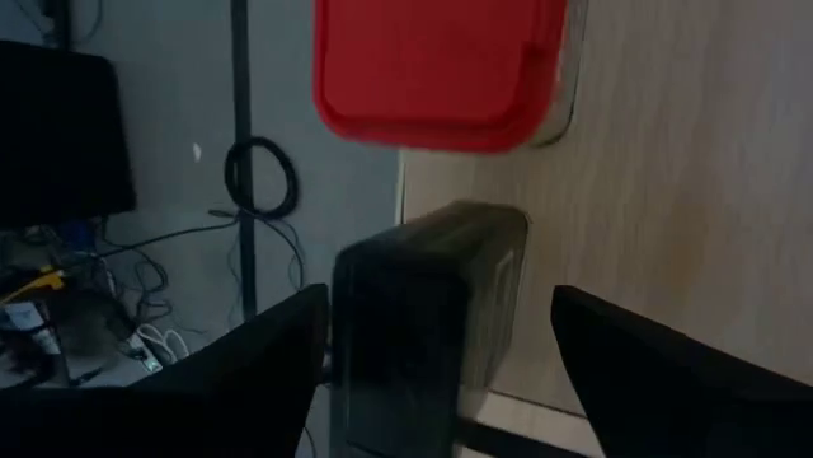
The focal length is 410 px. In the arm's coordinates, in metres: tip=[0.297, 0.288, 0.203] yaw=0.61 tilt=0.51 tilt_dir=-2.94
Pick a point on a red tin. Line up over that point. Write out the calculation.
Red tin: at (437, 64)
Going straight down, the gripper lands at: (447, 304)
Error right in the picture ≈ 0.012 m (measured parallel to the ground, though from here the point appears left of the landing spot)
Error up in the picture ≈ 0.052 m
Picture right, in the arm's axes = (cos(yaw), sin(yaw)) = (cos(0.61), sin(0.61)) = (0.820, 0.573)
Picture up, in the arm's axes = (-sin(yaw), cos(yaw)) = (-0.573, 0.820)
Move = error right · picture right + error up · picture up = 0.012 · (0.820, 0.573) + 0.052 · (-0.573, 0.820) = (-0.020, 0.050) m
Target = tip + move = (0.297, 0.288) + (-0.020, 0.050) = (0.277, 0.338) m
Length of the move = √((-0.020)² + 0.050²) = 0.054 m
Lined up already (within 0.02 m)? 0.054 ≥ 0.02, so no
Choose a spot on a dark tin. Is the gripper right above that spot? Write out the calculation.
Dark tin: at (426, 323)
Going straight down, the gripper lands at: (447, 304)
Error right in the picture ≈ 0.006 m (measured parallel to the ground, though from here the point appears left of the landing spot)
Error up in the picture ≈ 0.005 m (measured parallel to the ground, though from here the point appears below the landing spot)
Picture right, in the arm's axes = (cos(yaw), sin(yaw)) = (cos(0.61), sin(0.61)) = (0.820, 0.573)
Picture up, in the arm's axes = (-sin(yaw), cos(yaw)) = (-0.573, 0.820)
Move = error right · picture right + error up · picture up = 0.006 · (0.820, 0.573) + 0.005 · (-0.573, 0.820) = (0.002, 0.008) m
Target = tip + move = (0.297, 0.288) + (0.002, 0.008) = (0.299, 0.296) m
Length of the move = √(0.002² + 0.008²) = 0.008 m
Lined up (within 0.02 m)? 0.008 < 0.02, so yes
